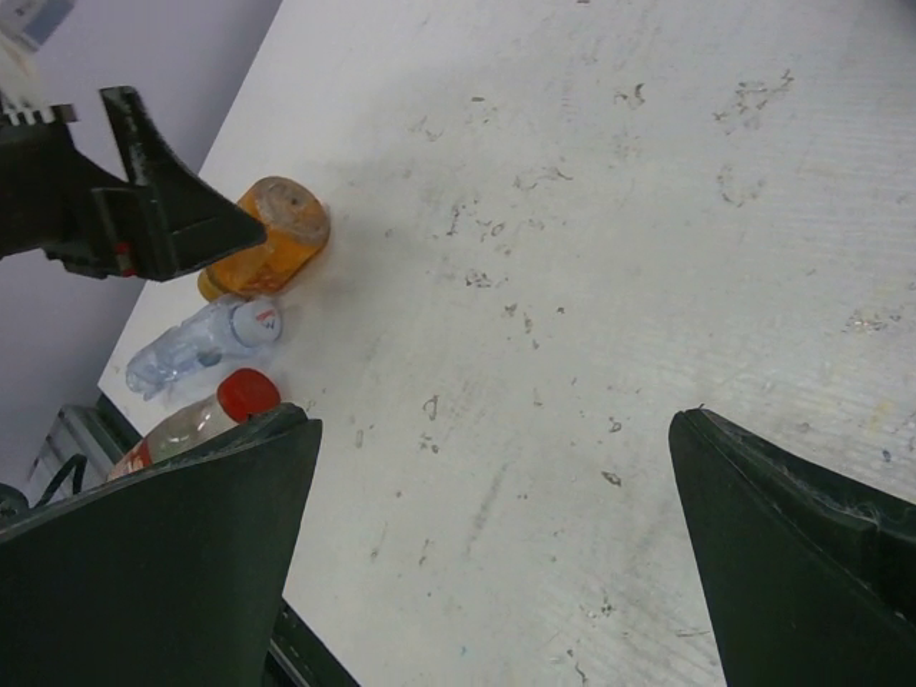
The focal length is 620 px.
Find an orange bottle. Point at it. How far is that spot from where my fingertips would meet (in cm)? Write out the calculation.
Where the fingertips would meet: at (492, 419), depth: about 14.9 cm
Orange bottle: at (254, 272), depth: about 46.0 cm
Ahead = object depth - fingertip depth = 46.0 - 14.9 = 31.1 cm
Right of the fingertips: about -18.3 cm
Down from the fingertips: about -7.0 cm
Distance = sqrt(ahead^2 + right^2 + down^2) = sqrt(31.1^2 + (-18.3)^2 + (-7.0)^2) = 36.8 cm
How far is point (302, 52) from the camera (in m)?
0.614
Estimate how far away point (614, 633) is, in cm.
25.5
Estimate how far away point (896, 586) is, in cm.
6.6
